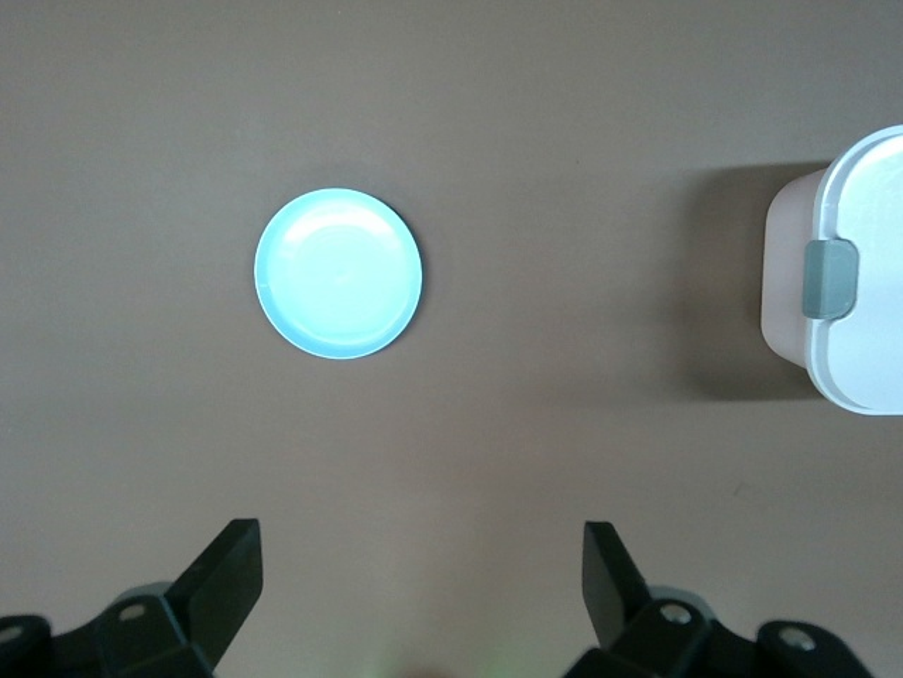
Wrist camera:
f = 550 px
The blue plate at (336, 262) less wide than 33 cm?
Yes
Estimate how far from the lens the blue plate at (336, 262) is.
Somewhere near 602 mm.
